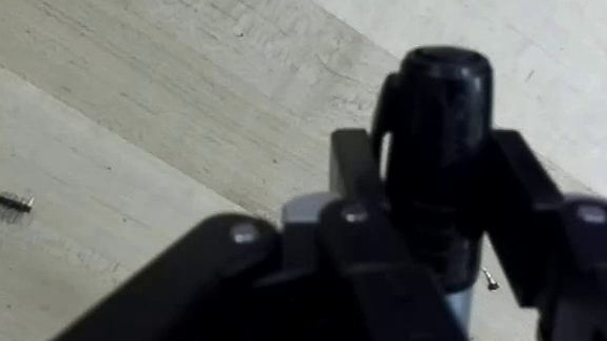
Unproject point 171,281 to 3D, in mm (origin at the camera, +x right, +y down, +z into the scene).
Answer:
(-19, 16, 110)

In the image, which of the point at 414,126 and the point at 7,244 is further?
the point at 7,244

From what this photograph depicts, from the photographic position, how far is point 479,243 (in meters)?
0.169

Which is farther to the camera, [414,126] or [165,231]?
[165,231]

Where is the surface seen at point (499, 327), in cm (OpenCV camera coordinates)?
(9.2, 7.4, 37.2)

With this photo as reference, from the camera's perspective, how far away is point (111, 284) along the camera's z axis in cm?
32.5

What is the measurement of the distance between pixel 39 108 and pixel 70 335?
8.99 inches

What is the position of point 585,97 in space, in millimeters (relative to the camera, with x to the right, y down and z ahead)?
(136, -36, 371)

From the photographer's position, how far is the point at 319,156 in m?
0.341

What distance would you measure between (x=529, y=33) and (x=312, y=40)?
10.6 cm

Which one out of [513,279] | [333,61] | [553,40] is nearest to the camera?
[513,279]

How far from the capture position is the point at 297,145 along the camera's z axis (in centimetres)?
33.8

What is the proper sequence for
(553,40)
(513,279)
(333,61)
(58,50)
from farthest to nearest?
(553,40) → (333,61) → (58,50) → (513,279)

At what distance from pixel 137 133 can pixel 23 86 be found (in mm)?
49

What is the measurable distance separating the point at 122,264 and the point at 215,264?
0.727 ft

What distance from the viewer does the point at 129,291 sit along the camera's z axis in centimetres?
10.8

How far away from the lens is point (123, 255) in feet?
1.065

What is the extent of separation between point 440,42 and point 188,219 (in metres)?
0.139

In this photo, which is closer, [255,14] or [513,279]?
[513,279]

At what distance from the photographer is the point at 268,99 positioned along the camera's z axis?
0.332 metres

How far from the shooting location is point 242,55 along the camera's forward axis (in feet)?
1.072

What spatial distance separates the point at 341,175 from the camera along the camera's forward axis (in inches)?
5.92

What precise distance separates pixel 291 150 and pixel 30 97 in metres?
0.111
